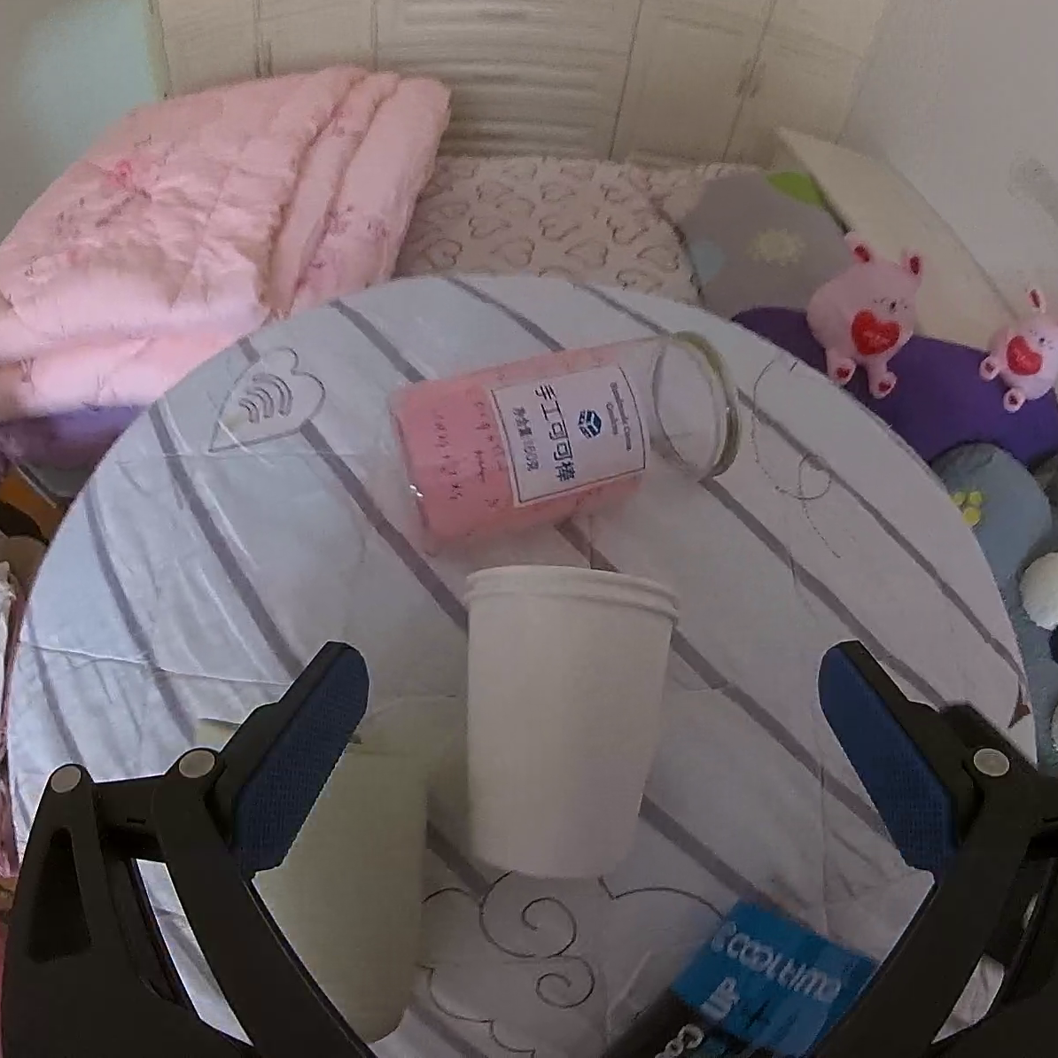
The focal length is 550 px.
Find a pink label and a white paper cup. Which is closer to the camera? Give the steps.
Pink label: at (574, 431), depth ≈ 18.8 cm
White paper cup: at (569, 648), depth ≈ 13.7 cm
Depths: 13.7 < 18.8
Closer to the camera: white paper cup
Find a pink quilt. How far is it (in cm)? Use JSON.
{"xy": [235, 207], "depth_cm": 58.9}
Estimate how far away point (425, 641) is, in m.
0.198
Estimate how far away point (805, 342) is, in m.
0.535
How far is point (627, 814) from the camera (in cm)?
14.2
